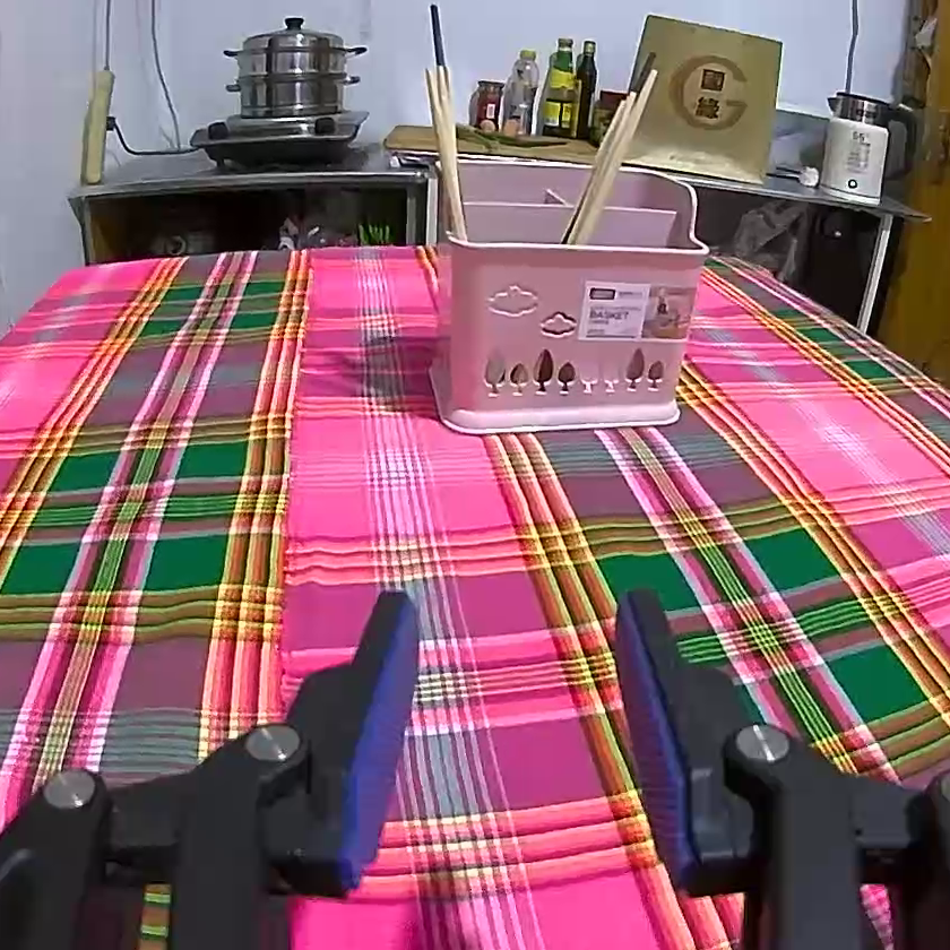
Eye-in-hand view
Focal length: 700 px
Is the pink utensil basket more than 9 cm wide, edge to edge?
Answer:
yes
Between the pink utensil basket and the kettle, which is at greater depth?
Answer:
kettle
